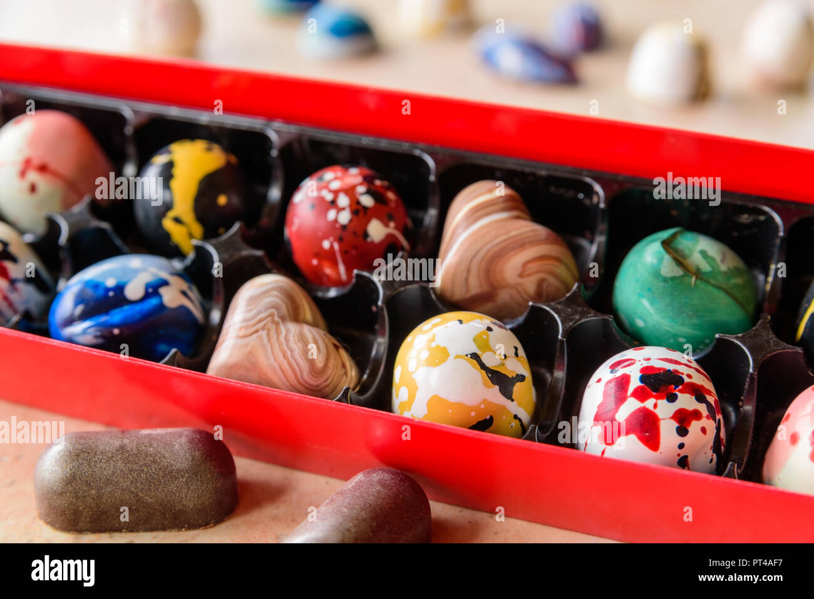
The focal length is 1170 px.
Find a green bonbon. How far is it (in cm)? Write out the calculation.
Location: (683, 290)
Opposite edges: (613, 289), (756, 294)
Size in pixels = √((756 - 613)² + (294 - 289)²) = 143 px
True size ≈ 2.8 cm
Depth = focal length · true size / size in pixels = 1170 · 2.8 / 143 = 22.9 cm
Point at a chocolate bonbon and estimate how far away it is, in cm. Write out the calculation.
Location: (135, 480)
Opposite edges: (34, 485), (236, 477)
Size in pixels = √((236 - 34)² + (485 - 477)²) = 202 px
True size ≈ 3.7 cm
Depth = focal length · true size / size in pixels = 1170 · 3.7 / 202 = 21.4 cm
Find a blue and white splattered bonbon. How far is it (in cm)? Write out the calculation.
Location: (129, 308)
Opposite edges: (51, 306), (204, 309)
Size in pixels = √((204 - 51)² + (309 - 306)²) = 153 px
True size ≈ 3.1 cm
Depth = focal length · true size / size in pixels = 1170 · 3.1 / 153 = 23.7 cm
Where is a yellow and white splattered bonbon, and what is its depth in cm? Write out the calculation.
Location: (464, 375)
Opposite edges: (399, 352), (534, 398)
Size in pixels = √((534 - 399)² + (398 - 352)²) = 143 px
True size ≈ 2.7 cm
Depth = focal length · true size / size in pixels = 1170 · 2.7 / 143 = 22.1 cm
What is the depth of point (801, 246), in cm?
24.6
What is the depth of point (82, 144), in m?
0.27
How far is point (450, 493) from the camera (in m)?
0.22
